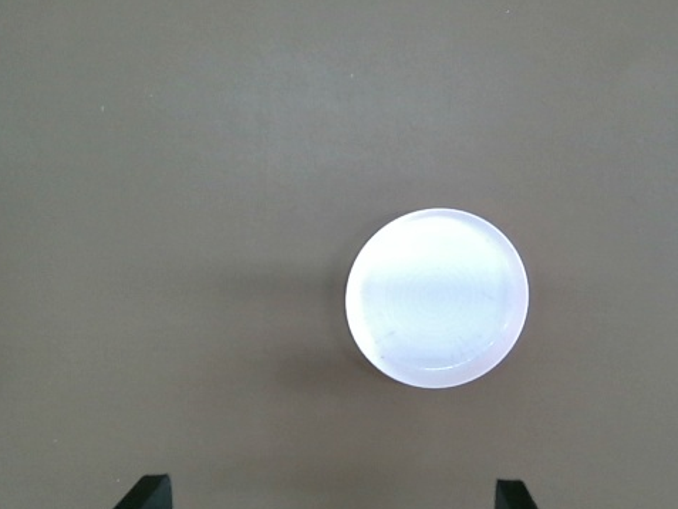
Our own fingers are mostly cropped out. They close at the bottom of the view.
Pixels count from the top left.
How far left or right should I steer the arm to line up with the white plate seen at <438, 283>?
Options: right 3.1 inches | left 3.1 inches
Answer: right 3.1 inches
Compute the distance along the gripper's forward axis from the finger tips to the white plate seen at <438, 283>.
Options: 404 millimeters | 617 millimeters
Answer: 404 millimeters
